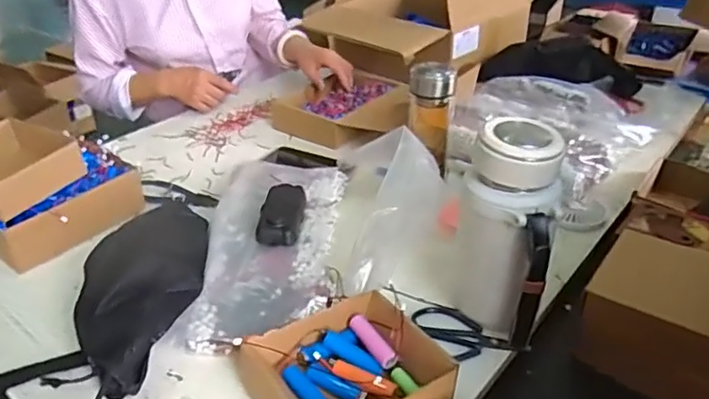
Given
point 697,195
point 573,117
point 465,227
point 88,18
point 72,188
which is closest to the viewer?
point 465,227

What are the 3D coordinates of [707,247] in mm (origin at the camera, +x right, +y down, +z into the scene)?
(422, 57, 713)

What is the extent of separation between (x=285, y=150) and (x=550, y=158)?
0.560 m

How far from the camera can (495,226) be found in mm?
584

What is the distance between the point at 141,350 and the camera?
54.7 cm

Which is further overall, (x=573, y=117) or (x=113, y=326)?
(x=573, y=117)

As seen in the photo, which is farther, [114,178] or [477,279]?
[114,178]

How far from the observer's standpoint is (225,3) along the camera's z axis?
121.3cm

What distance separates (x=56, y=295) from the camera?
0.698 meters

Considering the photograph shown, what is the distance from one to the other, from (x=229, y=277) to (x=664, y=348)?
45.0 cm

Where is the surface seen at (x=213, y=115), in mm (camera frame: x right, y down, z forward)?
(-287, -171, 1173)

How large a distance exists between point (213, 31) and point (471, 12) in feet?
1.756

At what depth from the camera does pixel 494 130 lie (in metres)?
0.582

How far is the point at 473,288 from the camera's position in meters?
0.640

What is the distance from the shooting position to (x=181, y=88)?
1.141 m

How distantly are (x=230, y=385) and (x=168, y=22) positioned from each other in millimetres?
821

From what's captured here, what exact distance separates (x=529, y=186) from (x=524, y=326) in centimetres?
14.4

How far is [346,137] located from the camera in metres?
1.080

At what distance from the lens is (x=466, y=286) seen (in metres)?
0.646

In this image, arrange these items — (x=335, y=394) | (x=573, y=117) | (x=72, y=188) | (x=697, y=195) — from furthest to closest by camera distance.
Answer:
1. (x=573, y=117)
2. (x=697, y=195)
3. (x=72, y=188)
4. (x=335, y=394)

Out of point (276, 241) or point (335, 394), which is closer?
point (335, 394)

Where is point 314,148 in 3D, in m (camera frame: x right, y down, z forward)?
(-0.073, -0.091, 1.036)

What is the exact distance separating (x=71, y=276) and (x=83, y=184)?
0.469 ft
